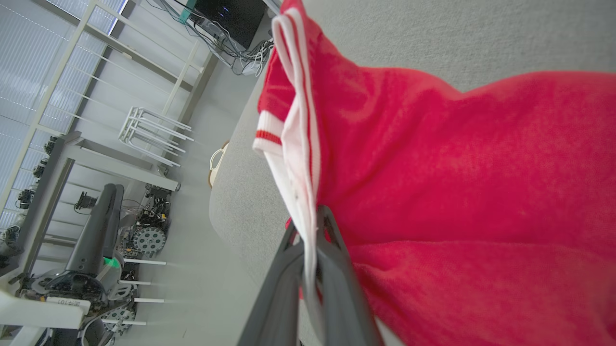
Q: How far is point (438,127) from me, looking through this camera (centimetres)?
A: 13.0 cm
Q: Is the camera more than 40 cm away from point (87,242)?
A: no
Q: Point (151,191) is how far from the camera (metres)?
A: 2.089 m
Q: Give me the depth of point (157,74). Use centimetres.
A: 215.2 cm
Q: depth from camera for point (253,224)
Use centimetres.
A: 31.8 cm
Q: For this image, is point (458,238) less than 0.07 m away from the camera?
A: no
